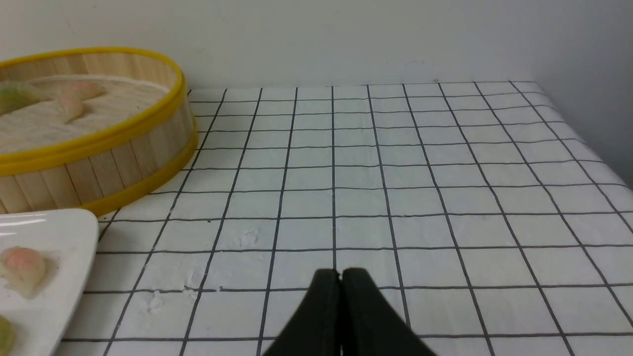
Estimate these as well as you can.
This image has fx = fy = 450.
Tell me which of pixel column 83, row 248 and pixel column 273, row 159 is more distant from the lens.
pixel column 273, row 159

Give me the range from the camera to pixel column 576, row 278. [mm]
320

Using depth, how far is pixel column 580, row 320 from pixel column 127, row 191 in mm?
370

